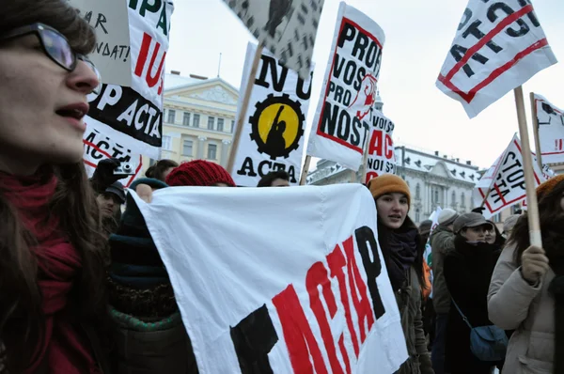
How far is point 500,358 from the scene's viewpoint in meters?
3.70

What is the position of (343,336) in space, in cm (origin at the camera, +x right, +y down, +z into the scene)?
(26, 64, 184)

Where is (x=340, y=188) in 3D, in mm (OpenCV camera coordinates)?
(302, 7, 2232)

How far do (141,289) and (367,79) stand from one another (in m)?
4.34

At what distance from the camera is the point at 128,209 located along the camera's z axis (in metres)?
1.16

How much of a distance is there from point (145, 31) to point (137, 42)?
136 mm

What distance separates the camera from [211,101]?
45250 mm

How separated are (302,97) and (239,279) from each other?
12.0 ft

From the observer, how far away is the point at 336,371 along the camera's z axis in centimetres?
170

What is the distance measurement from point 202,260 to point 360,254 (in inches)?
45.8

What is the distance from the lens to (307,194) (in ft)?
6.28

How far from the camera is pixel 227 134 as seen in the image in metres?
45.8

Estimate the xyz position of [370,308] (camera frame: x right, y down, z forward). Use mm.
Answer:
(438, 601, 2143)

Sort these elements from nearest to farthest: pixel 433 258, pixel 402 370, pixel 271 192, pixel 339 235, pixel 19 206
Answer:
pixel 19 206 → pixel 271 192 → pixel 339 235 → pixel 402 370 → pixel 433 258

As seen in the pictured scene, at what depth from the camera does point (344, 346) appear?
5.98 ft

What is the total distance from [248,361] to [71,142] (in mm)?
780

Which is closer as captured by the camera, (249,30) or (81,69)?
(81,69)

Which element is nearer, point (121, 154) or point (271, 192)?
point (271, 192)

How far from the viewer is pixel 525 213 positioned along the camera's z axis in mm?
2596

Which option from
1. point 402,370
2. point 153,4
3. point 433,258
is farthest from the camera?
point 433,258

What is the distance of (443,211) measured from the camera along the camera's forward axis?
5.86 meters

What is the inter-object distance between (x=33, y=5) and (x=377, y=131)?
6.89 m
